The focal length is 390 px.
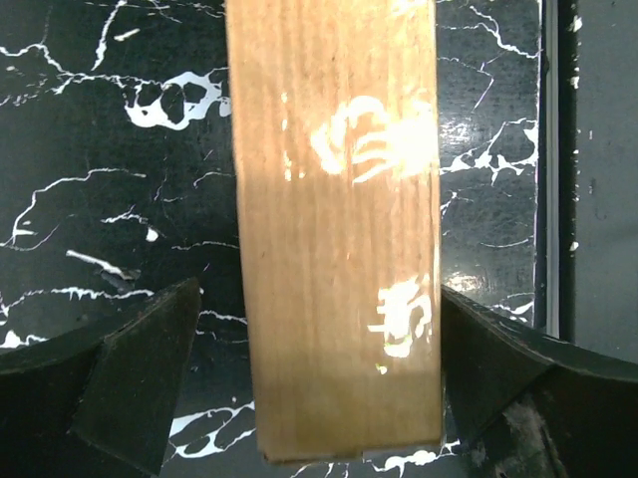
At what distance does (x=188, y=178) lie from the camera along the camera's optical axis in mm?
183

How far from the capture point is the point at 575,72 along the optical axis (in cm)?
19.8

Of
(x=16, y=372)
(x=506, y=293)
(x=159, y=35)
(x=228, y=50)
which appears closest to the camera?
(x=16, y=372)

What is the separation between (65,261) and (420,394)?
0.554 ft

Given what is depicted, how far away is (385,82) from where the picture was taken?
0.10 m

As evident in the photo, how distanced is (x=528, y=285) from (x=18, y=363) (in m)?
0.22

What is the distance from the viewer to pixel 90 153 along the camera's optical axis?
17.7cm

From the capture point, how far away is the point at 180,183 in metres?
0.18

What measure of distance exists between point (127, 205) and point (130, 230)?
12mm

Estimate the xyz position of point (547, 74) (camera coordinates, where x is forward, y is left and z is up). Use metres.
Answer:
(0.197, -0.117, 0.087)

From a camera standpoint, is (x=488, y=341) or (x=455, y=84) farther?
(x=455, y=84)

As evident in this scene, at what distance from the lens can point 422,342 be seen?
0.10 meters

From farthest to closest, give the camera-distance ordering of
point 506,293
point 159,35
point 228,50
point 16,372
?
point 506,293, point 159,35, point 228,50, point 16,372

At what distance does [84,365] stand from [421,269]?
0.263ft

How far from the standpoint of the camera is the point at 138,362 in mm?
98

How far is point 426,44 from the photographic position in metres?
0.10

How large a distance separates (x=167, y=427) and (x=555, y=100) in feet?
0.75

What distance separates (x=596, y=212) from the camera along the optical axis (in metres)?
0.21

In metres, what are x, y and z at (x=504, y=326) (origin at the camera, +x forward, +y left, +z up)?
(0.096, -0.046, -0.021)

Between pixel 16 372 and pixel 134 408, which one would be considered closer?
pixel 16 372

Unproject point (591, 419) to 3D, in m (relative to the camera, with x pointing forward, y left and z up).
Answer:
(0.062, -0.044, -0.029)

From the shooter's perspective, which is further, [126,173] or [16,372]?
[126,173]

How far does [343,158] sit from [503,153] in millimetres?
137
